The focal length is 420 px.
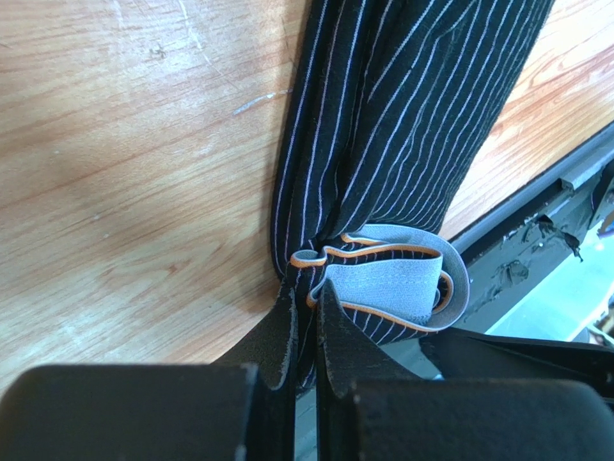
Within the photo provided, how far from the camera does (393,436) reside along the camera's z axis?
1.20 inches

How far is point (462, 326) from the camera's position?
1.006 ft

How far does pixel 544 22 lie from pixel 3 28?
177 mm

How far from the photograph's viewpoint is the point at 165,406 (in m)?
0.03

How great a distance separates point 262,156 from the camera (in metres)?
0.12

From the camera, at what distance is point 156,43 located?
0.09m

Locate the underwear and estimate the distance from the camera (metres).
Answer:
[406, 115], 0.135 metres

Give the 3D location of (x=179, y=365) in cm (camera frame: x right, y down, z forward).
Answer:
(-1.1, 1.1, 3.4)

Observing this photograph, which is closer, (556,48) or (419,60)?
(419,60)

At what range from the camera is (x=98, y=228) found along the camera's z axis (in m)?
0.10

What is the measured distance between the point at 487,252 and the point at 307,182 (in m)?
0.19

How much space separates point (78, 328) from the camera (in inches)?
4.41

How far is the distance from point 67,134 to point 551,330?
25.24 inches

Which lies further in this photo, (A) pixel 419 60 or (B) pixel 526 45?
(B) pixel 526 45

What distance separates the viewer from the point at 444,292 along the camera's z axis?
0.570 ft

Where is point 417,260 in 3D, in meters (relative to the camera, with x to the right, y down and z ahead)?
(0.042, 0.011, 0.157)

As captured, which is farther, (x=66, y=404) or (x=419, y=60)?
(x=419, y=60)
